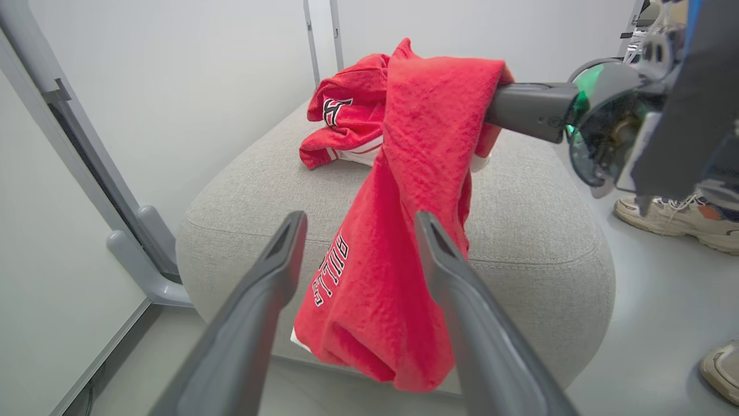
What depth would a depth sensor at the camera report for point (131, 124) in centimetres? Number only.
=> 52.8
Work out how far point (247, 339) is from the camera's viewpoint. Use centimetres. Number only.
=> 6.3
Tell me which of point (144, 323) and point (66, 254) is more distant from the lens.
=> point (144, 323)
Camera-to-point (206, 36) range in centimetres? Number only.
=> 69.1
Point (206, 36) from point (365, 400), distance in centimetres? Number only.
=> 87.5
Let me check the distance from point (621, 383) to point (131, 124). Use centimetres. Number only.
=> 98.5
